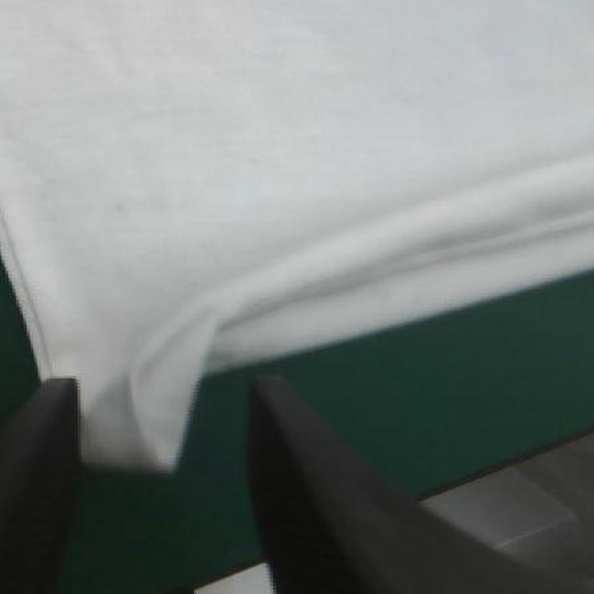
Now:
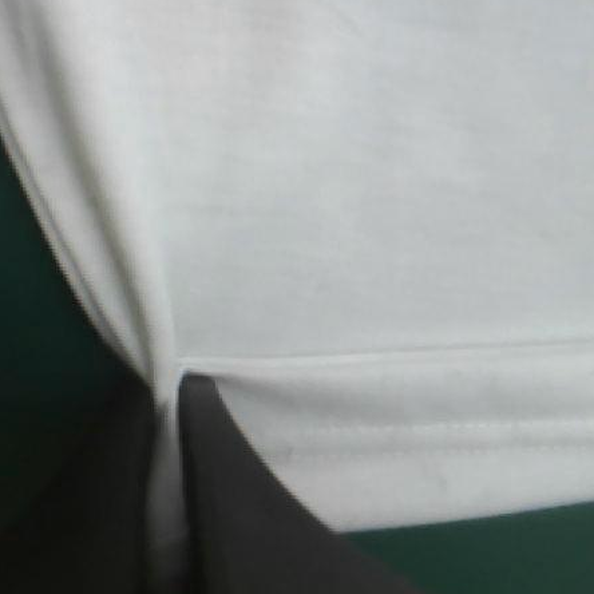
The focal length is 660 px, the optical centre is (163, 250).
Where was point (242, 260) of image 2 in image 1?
[180, 162]
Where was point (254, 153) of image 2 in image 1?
[174, 89]
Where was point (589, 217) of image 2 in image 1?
[418, 101]
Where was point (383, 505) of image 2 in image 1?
[319, 330]
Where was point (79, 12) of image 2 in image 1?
[47, 17]
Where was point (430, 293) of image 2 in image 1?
[317, 170]
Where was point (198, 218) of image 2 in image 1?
[145, 138]
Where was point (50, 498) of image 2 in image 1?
on the gripper
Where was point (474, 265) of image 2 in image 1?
[343, 146]
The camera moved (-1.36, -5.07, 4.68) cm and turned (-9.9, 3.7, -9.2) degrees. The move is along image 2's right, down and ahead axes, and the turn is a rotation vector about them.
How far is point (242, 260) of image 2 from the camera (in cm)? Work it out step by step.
In image 1: (180, 162)
Lens distortion: small
With the camera's turn undone = (180, 162) rotated by (9.9, -3.7, 9.2) degrees = (161, 43)
Disparity in y = 43 - 260 = -217 px
Pixels from centre = 43 - 250 = -207 px
Depth = (focal length · move down - pixels from centre · move ahead) / disparity = (660 · (-5.07) - (-207) · 4.68) / (-217) = (-3346.2 - (-968.76)) / (-217) = -2377.44 / (-217) = 11.0 cm
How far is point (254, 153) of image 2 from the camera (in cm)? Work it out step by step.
In image 1: (174, 89)
Lens distortion: small
With the camera's turn undone = (174, 89) rotated by (9.9, -3.7, 9.2) degrees = (167, -37)
Disparity in y = -37 - 153 = -190 px
Pixels from centre = -37 - 250 = -287 px
Depth = (focal length · move down - pixels from centre · move ahead) / disparity = (660 · (-5.07) - (-287) · 4.68) / (-190) = (-3346.2 - (-1343.16)) / (-190) = -2003.04 / (-190) = 10.5 cm
